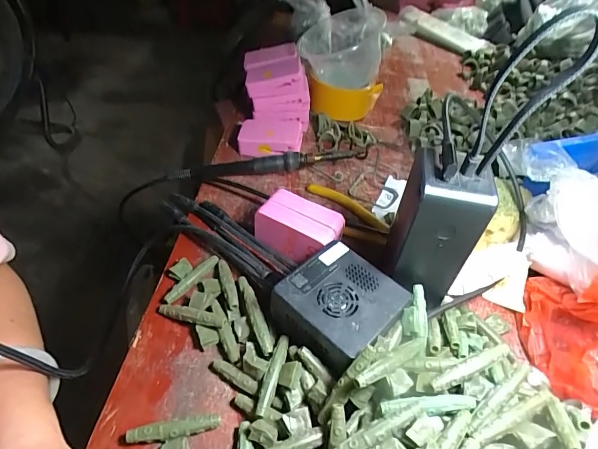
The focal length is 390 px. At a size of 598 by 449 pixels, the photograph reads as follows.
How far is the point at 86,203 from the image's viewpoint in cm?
138.0

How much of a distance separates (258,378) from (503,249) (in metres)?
0.238

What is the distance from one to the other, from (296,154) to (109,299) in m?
0.813

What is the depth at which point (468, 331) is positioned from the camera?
29.8cm

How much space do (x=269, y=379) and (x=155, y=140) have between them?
148.9 cm

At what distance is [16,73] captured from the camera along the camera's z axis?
4.987ft

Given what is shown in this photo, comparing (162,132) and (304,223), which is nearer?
(304,223)

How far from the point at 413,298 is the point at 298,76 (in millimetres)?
286

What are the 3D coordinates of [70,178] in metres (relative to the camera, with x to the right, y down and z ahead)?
(-0.868, -0.174, 1.481)

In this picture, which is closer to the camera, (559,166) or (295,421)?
(295,421)

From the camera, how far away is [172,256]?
34.5 cm

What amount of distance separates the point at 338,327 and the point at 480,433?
0.320 feet

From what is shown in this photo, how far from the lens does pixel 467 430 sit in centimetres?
21.9

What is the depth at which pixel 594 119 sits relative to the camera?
0.525 meters

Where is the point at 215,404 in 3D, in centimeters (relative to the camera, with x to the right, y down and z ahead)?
(-5.7, 12.2, 26.4)

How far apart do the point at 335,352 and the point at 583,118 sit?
1.658ft

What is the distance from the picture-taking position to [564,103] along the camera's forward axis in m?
0.577

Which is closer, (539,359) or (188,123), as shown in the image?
(539,359)

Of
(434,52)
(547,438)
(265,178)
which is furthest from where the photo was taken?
(434,52)

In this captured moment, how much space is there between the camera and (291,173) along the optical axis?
1.397 ft

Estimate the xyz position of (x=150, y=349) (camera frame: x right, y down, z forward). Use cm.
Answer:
(-10.9, 9.2, 28.5)

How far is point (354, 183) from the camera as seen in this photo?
1.428 ft

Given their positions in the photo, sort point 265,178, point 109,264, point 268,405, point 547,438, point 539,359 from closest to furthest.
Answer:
point 547,438
point 268,405
point 539,359
point 265,178
point 109,264
